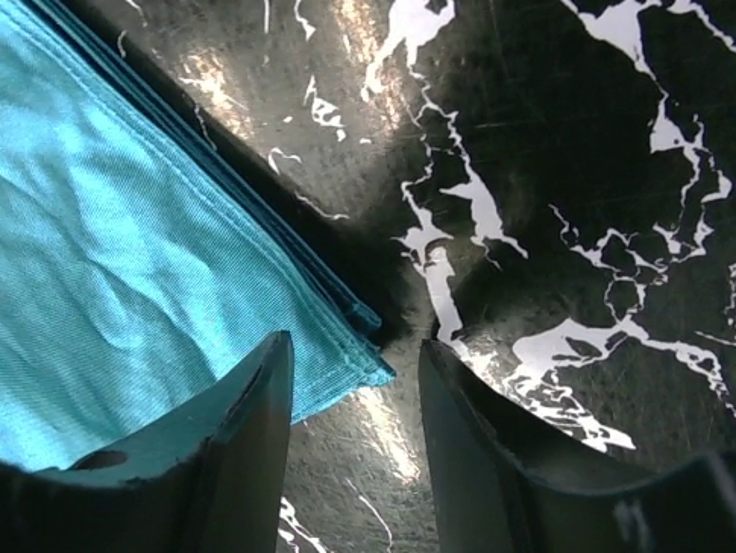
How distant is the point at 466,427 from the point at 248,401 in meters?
0.04

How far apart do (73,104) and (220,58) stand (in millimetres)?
44

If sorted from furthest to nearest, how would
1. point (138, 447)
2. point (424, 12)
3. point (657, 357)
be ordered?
1. point (657, 357)
2. point (424, 12)
3. point (138, 447)

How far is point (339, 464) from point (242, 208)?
10.3 centimetres

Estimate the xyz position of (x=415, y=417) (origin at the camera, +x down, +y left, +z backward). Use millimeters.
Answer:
(41, -14, -173)

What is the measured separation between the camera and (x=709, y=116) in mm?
98

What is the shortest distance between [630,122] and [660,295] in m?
0.04

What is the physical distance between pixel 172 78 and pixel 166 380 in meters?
0.11

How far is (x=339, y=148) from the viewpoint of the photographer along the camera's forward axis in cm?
12.6

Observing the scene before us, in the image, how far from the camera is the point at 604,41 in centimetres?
9.6

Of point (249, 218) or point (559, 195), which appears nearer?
point (559, 195)

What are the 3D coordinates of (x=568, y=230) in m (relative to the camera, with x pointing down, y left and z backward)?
(-0.009, -0.040, -0.119)

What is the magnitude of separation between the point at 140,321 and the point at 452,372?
4.52 inches

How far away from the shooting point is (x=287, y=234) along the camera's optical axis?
146 mm

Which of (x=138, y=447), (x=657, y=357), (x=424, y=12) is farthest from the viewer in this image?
(x=657, y=357)

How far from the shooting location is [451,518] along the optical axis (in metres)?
0.10

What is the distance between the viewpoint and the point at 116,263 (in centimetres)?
17.4

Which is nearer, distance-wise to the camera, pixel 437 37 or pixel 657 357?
pixel 437 37

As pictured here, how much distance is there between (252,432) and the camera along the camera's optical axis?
97 mm

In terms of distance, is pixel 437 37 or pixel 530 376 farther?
pixel 530 376

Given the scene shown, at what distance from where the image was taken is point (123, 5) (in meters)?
0.12

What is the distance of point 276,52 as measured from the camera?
11.8 centimetres

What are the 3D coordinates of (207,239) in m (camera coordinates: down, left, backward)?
(-0.010, 0.042, -0.153)
